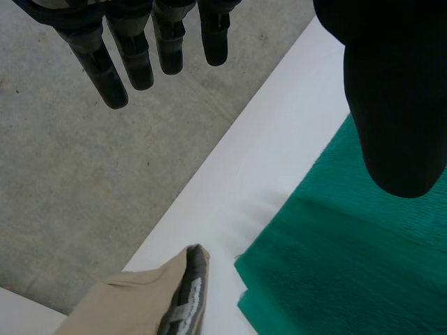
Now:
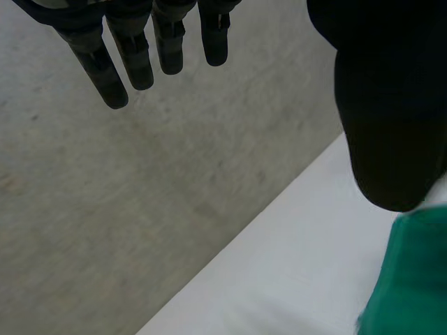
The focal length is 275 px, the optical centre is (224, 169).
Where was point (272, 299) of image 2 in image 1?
[299, 129]
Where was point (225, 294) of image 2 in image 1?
[249, 146]
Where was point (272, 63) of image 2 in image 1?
out of view
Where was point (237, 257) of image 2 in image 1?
[253, 117]
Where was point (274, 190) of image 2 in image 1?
[278, 51]
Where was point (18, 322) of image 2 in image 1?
[65, 208]
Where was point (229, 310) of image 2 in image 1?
[257, 153]
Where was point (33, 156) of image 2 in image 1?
[15, 47]
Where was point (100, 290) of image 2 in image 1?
[129, 173]
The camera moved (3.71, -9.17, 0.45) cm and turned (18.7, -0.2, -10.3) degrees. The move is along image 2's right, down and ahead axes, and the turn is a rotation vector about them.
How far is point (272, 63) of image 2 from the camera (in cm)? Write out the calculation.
In image 1: out of view, so can't triangulate
Depth ≈ 81.0 cm
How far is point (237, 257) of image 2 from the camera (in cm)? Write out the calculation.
In image 1: (253, 117)
Lens distortion: small
Without the rotation = (253, 117) rotated by (-18.7, 0.2, 10.3) degrees = (255, 213)
Parallax in y = 213 - 257 = -44 px
Pixels from centre = 213 - 169 = 44 px
Depth = (focal length * move down - pixels from centre * move ahead) / parallax = (275 * (-9.17) - 44 * 0.45) / (-44) = (-2521.75 - 19.8) / (-44) = -2541.55 / (-44) = 57.8 cm
